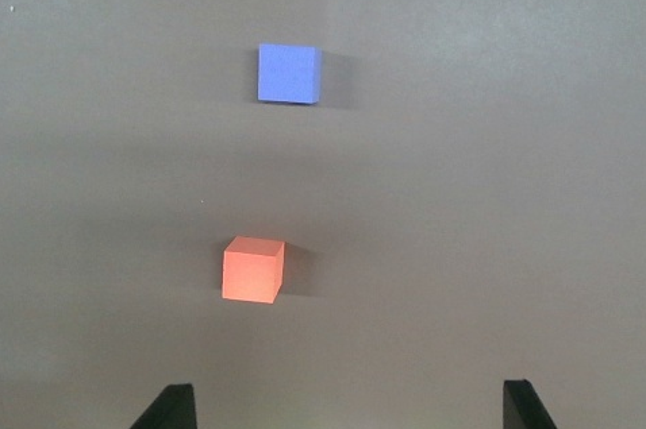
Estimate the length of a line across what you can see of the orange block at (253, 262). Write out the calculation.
Real span ≈ 7.9 cm
Endpoints: (250, 301), (256, 237)
Span in pixels = √((256 - 250)² + (301 - 237)²) = 64 px
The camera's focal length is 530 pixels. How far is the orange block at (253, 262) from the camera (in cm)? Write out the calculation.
Distance = focal length · real span / span in pixels = 530 · 7.9 / 64 = 65.4 cm
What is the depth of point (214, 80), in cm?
62.7
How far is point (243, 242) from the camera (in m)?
0.66
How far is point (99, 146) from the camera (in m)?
0.65
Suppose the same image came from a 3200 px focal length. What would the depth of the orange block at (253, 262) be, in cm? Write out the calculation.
Distance = focal length · real span / span in pixels = 3200 · 7.9 / 64 = 395.0 cm
